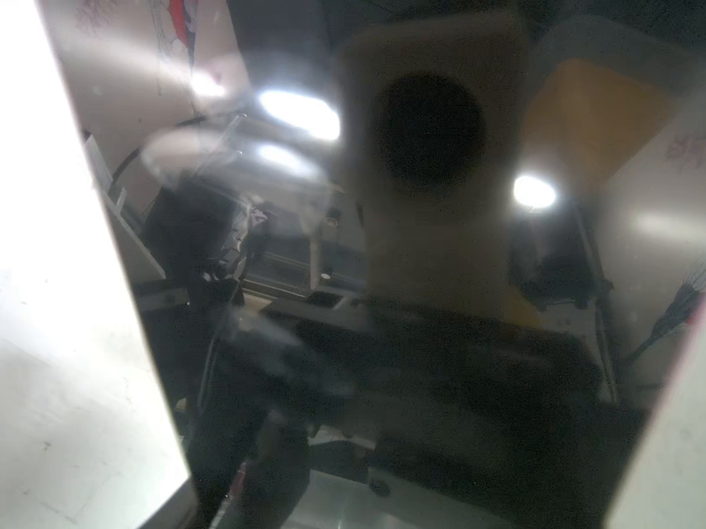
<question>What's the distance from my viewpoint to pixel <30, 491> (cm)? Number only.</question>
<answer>14.1</answer>
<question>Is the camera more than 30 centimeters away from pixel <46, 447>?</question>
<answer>No.</answer>
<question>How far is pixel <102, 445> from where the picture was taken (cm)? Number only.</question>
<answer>14.2</answer>
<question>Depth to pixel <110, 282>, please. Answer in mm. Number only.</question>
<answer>159</answer>
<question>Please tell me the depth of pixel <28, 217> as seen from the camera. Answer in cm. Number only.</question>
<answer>17.2</answer>
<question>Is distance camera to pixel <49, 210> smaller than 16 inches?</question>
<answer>Yes.</answer>
